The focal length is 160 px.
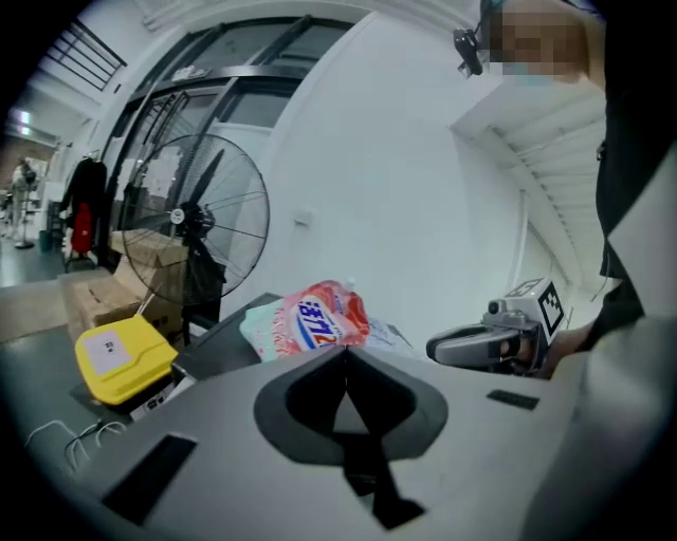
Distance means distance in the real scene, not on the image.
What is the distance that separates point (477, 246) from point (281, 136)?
160.2 cm

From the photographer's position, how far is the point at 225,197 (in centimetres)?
62.1

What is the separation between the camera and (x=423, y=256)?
99.2 cm

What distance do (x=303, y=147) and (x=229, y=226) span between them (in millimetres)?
641

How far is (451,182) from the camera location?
944mm

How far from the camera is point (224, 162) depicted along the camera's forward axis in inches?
21.03

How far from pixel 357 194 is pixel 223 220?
0.735 meters

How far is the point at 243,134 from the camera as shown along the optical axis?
1047 mm

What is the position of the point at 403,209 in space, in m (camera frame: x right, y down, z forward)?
(0.389, -0.376, 0.938)

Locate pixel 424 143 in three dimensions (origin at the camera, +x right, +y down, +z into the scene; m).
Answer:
(0.589, -0.900, 0.885)

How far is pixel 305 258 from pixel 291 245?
4.33 inches

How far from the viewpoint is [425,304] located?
103.9 cm

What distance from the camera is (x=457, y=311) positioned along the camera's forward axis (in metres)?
1.081

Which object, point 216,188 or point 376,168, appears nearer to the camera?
point 216,188

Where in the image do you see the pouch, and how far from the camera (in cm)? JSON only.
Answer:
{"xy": [316, 323], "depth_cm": 32.1}

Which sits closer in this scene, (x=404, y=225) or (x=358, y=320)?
(x=358, y=320)

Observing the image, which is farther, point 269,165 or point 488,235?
point 488,235

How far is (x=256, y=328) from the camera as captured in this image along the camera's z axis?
29.2cm
